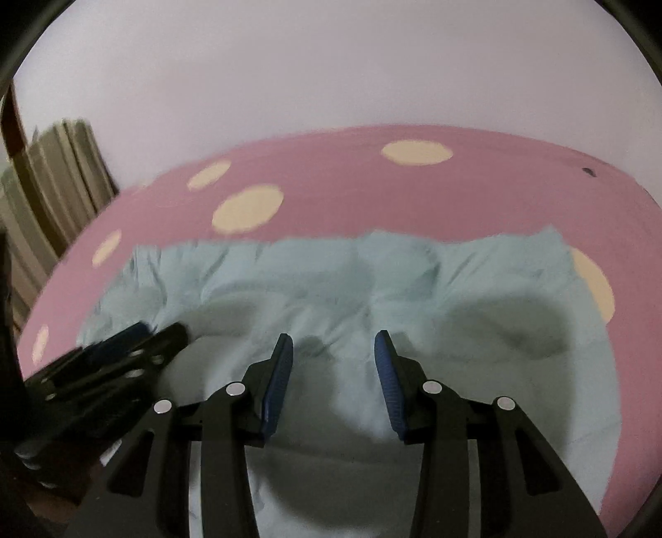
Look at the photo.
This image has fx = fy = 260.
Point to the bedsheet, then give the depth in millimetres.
column 331, row 174, 295 mm
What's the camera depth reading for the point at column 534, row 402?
90 mm
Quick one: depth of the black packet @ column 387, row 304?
not in the image
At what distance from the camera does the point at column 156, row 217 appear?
348 mm
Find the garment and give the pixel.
column 476, row 282
